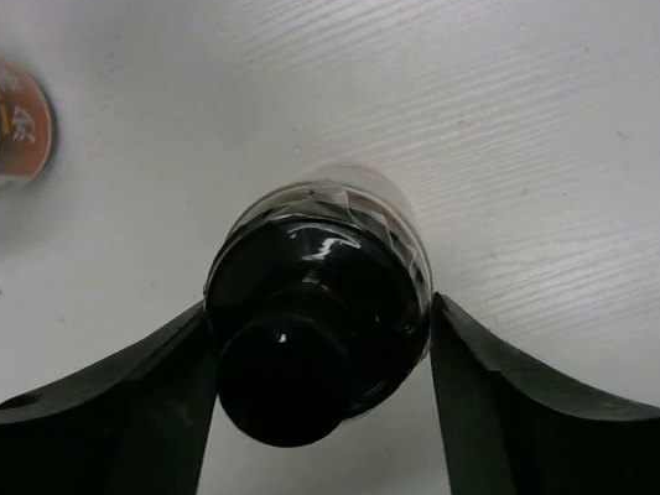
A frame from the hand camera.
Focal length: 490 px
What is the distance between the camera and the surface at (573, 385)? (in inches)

3.1

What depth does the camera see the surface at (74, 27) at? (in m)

0.214

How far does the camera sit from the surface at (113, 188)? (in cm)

22.8

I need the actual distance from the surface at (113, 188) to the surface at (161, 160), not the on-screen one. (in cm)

2.7

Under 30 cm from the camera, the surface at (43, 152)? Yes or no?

Yes.

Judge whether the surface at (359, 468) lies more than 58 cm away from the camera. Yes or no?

No.

